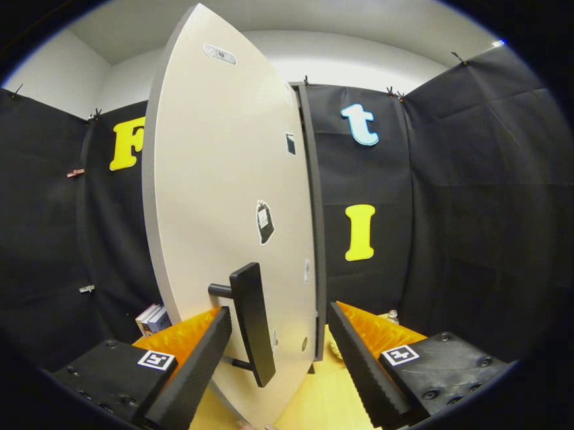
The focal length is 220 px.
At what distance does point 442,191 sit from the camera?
31.46 inches

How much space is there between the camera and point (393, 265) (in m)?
0.96

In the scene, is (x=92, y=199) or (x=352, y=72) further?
(x=352, y=72)

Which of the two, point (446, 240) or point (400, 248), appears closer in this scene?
point (446, 240)

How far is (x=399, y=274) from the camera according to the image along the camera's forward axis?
96.6cm

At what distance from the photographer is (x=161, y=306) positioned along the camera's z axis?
60.7cm

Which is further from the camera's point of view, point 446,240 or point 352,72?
point 352,72

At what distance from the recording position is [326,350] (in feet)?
2.09

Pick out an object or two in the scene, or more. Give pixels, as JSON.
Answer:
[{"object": "yellow wooden floor", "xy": [325, 405]}]

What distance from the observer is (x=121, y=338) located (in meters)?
0.71

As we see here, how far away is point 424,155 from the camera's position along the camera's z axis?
865 mm

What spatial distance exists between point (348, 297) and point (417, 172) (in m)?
0.79

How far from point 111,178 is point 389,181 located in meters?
1.36

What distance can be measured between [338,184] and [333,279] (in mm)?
495

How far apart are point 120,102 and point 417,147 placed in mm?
1672

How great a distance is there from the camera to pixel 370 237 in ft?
3.12

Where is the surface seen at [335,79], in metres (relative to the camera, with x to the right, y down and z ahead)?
(0.276, -0.846, 0.932)

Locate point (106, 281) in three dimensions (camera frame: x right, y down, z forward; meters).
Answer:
(-0.910, 0.388, 0.756)
